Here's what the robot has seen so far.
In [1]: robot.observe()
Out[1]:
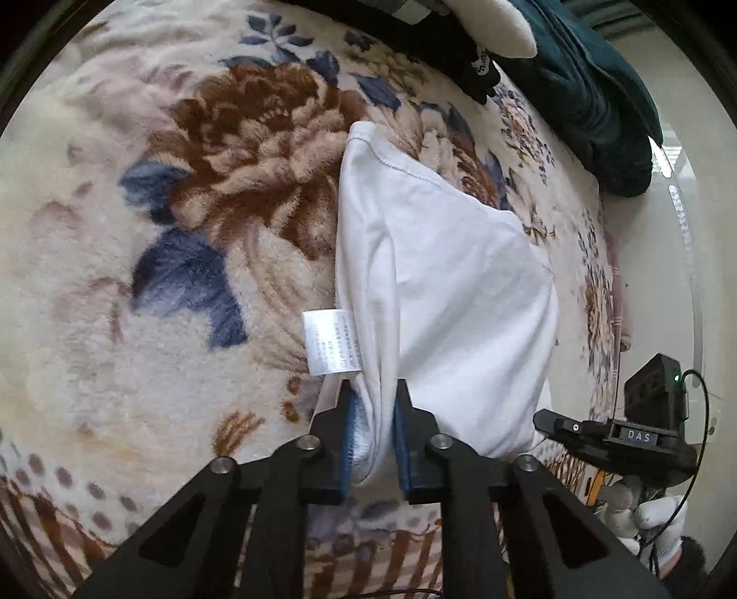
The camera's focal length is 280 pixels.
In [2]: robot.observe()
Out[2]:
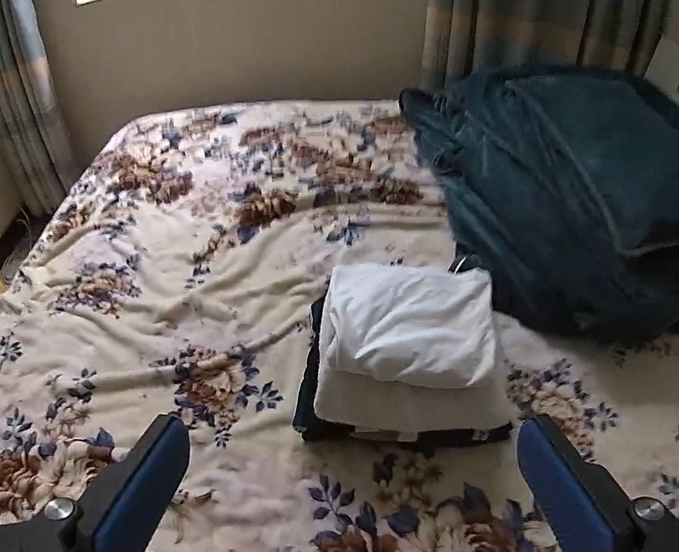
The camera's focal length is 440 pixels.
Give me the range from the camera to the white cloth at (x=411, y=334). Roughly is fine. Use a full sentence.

The range from the camera to the white cloth at (x=411, y=334) is 22 inches.

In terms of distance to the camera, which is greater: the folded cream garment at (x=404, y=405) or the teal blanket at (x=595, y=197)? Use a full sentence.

For the folded cream garment at (x=404, y=405) versus the teal blanket at (x=595, y=197), the deeper object is the teal blanket.

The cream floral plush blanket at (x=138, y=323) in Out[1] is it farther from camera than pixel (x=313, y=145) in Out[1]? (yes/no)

No

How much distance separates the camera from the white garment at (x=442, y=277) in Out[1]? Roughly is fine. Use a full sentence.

The z-distance from the camera to the white garment at (x=442, y=277) in Out[1] is 6 inches.

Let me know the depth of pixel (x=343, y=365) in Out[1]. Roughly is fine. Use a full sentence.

Seen from the camera, pixel (x=343, y=365) in Out[1] lies at a depth of 4 inches.

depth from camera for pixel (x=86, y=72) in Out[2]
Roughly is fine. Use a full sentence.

The camera is separated from pixel (x=86, y=72) in Out[2] by 54 inches.

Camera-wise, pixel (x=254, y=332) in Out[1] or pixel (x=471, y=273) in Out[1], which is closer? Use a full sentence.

In the depth comparison of pixel (x=254, y=332) in Out[1] and pixel (x=471, y=273) in Out[1], the closer one is pixel (x=254, y=332) in Out[1].

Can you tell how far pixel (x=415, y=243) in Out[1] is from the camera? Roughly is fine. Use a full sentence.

The photo places pixel (x=415, y=243) in Out[1] at a depth of 6 inches.

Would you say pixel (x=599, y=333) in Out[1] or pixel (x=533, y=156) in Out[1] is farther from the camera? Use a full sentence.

Of pixel (x=599, y=333) in Out[1] and pixel (x=533, y=156) in Out[1], the one sitting further away is pixel (x=599, y=333) in Out[1].

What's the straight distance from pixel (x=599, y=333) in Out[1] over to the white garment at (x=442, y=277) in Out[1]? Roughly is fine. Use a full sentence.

Pixel (x=599, y=333) in Out[1] and the white garment at (x=442, y=277) in Out[1] are 21 inches apart.

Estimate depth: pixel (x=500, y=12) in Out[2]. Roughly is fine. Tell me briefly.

The scene depth at pixel (x=500, y=12) in Out[2] is 49 inches.

